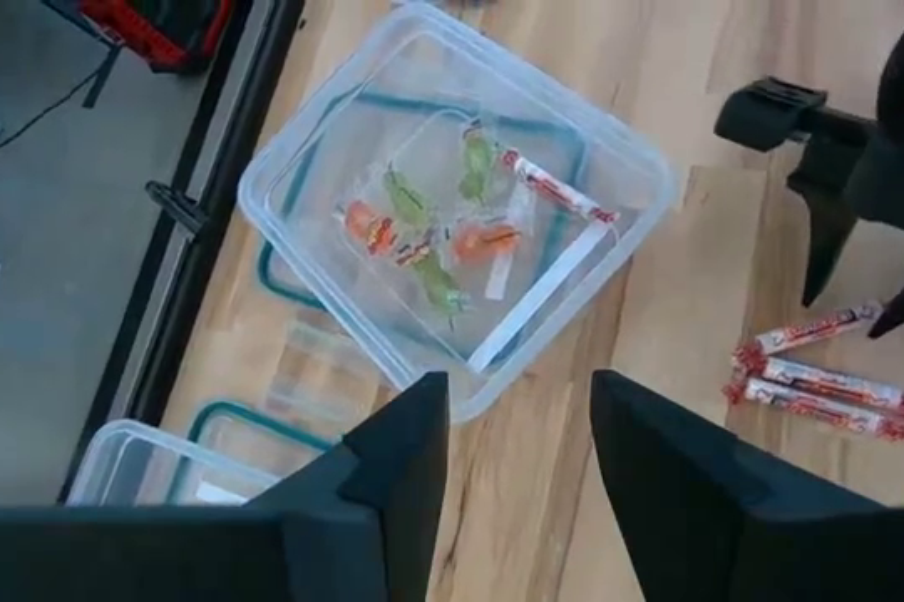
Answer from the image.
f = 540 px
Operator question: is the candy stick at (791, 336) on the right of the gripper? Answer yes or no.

Yes.

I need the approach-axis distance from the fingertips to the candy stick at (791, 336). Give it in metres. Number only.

0.180

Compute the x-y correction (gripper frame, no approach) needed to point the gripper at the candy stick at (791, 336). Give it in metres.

right: 0.165, down: 0.065

